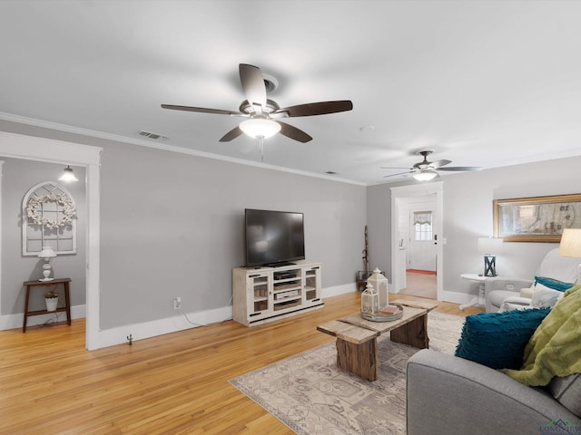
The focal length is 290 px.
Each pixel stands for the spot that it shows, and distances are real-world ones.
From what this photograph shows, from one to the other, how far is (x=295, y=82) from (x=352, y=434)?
8.23ft

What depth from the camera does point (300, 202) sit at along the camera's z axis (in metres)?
5.52

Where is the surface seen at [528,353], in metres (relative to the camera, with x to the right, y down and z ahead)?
(1.07, 0.61, 1.31)

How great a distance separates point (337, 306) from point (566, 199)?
12.4 feet

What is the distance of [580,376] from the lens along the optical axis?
105 centimetres

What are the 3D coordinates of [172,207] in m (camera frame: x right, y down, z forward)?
(-1.59, -0.14, 3.91)

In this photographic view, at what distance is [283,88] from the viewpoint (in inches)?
91.1

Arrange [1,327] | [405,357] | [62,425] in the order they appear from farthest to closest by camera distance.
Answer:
[1,327] > [405,357] > [62,425]

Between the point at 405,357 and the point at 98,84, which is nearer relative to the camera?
the point at 98,84

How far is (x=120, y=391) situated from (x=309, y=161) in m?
3.75

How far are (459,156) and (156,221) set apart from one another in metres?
4.49

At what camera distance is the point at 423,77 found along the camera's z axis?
7.13 ft

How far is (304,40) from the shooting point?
175cm

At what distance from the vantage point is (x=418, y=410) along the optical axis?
1363 millimetres

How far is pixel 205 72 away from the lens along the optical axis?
2.08 meters

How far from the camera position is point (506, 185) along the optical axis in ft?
15.8

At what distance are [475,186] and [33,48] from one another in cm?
592

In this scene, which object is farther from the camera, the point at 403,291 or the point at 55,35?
the point at 403,291

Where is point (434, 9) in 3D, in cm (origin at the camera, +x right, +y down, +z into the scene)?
(75, -108, 151)

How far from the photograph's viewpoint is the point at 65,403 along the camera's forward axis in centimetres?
228

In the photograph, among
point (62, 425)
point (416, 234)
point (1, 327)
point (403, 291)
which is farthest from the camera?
point (416, 234)

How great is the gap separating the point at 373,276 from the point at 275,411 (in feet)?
4.95

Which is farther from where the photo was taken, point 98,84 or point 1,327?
point 1,327
